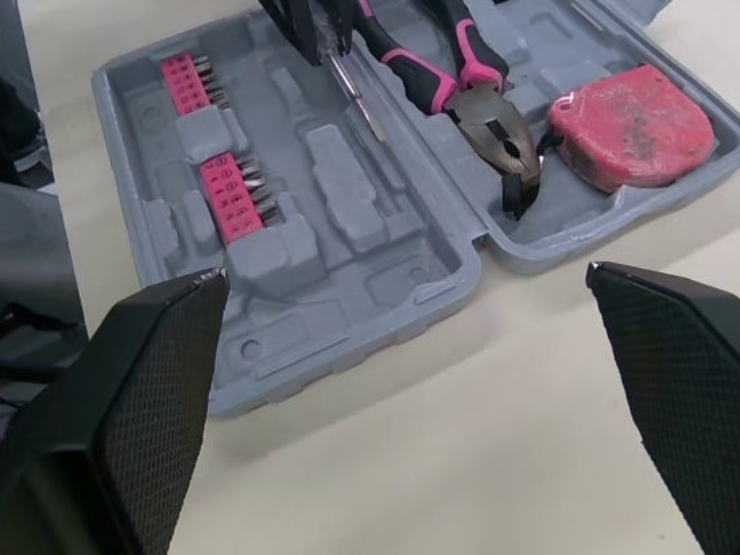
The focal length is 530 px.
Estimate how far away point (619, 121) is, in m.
0.223
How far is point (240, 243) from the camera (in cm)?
21.3
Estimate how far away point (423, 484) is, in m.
0.180
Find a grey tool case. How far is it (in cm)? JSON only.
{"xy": [364, 259], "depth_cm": 21.3}
